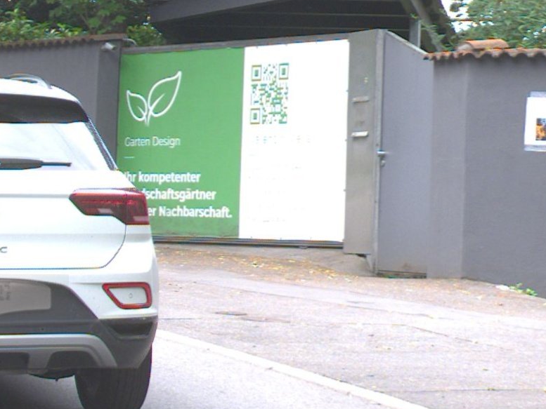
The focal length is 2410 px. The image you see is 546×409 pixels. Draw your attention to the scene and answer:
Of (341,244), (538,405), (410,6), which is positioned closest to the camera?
(538,405)

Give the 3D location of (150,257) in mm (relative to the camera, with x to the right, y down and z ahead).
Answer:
(-497, 215, 9867)

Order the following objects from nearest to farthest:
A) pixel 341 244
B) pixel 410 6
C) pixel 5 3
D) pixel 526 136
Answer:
1. pixel 526 136
2. pixel 341 244
3. pixel 410 6
4. pixel 5 3

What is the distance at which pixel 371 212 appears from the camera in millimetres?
21767

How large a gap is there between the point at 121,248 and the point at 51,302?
398 millimetres

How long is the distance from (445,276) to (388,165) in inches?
63.3

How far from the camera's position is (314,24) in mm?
26052

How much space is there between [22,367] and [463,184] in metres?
10.7

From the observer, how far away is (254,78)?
76.9 feet

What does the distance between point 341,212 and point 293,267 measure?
4.76 ft

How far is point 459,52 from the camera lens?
76.1 feet

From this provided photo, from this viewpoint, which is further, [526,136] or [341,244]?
[341,244]

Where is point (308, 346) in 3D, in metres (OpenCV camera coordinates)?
(0.22, 0.84, 14.48)

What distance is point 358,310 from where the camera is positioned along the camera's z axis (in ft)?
55.5

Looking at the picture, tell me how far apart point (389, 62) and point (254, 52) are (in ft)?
7.22

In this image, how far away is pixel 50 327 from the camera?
9658 millimetres

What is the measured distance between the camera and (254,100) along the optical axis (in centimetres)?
2339

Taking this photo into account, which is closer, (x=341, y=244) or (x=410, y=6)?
(x=341, y=244)

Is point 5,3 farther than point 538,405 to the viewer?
Yes

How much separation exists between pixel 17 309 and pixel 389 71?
12.3 meters

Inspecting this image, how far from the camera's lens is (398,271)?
2152 centimetres

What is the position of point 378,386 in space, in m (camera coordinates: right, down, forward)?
(0.55, 0.94, 12.45)

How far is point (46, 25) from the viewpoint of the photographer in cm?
2886
